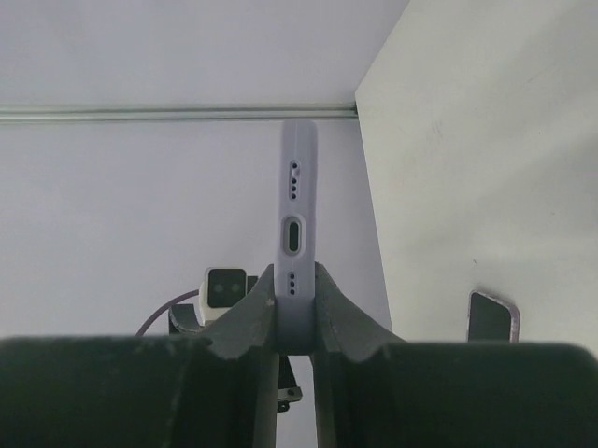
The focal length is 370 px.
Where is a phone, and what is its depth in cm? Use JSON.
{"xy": [297, 179], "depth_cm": 11.1}
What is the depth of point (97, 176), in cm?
76.5
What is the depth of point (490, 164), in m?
0.438
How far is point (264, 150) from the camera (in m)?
0.848
